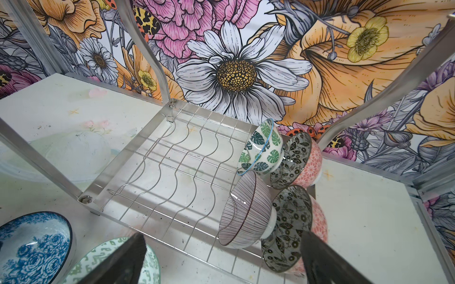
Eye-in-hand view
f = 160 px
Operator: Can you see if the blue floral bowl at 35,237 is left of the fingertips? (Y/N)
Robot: Y
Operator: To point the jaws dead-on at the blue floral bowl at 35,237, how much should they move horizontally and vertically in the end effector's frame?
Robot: left: 11.4 inches, down: 5.4 inches
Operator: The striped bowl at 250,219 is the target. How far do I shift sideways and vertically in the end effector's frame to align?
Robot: right: 1.4 inches, down: 2.8 inches
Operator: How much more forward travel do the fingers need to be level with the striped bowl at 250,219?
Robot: 3.0 inches
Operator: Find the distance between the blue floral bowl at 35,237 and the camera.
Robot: 9.7 inches
